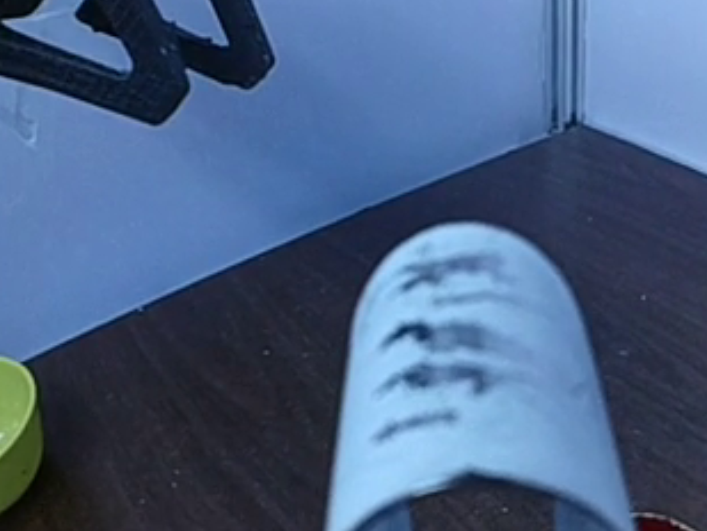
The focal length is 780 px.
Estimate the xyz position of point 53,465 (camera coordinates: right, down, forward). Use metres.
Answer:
(-0.181, 0.114, 0.430)

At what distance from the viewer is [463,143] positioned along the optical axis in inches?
29.09

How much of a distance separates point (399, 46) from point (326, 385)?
1.087 ft

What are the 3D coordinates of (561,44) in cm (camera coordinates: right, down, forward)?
(20.4, -22.5, 74.4)

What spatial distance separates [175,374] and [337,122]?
0.272m

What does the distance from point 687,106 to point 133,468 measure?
1.821 feet

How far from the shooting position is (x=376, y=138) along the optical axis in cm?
68.5

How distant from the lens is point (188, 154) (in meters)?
0.597

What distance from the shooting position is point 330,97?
25.34 inches

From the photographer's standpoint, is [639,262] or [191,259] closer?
[639,262]

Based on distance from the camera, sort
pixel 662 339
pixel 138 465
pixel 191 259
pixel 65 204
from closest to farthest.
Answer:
pixel 138 465
pixel 662 339
pixel 65 204
pixel 191 259

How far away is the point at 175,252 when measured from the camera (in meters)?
0.623

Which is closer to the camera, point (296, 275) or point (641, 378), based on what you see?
point (641, 378)

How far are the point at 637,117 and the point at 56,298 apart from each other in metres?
0.553

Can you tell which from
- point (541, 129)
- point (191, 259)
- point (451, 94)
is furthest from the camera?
point (541, 129)

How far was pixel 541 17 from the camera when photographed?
2.383ft

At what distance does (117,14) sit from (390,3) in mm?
489

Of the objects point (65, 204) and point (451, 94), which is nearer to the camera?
point (65, 204)

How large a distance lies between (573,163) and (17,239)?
46.8cm

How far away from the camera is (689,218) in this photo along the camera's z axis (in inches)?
22.43

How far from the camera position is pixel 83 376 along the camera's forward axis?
1.634ft

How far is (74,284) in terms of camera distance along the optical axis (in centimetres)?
58.5

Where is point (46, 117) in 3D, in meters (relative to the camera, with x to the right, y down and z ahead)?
(-0.223, -0.106, 0.527)
